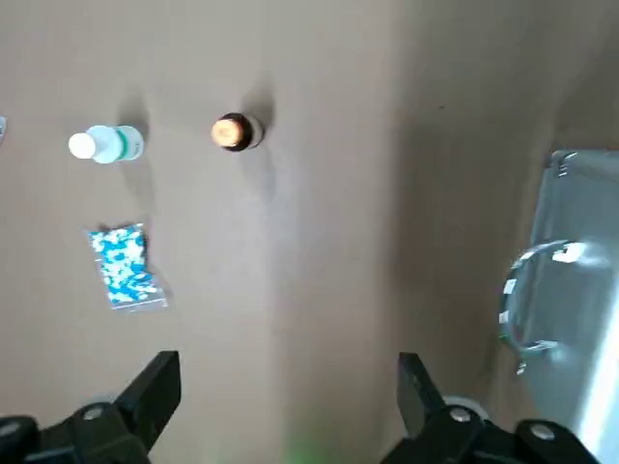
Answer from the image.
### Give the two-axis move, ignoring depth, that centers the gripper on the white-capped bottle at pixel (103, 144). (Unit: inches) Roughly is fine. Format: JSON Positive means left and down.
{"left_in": 10, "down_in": -5}

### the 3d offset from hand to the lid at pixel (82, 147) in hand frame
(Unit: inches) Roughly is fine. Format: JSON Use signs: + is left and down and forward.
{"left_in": 10, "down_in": -5, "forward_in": 11}

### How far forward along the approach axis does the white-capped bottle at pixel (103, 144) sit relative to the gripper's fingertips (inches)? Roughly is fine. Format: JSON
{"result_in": 12}

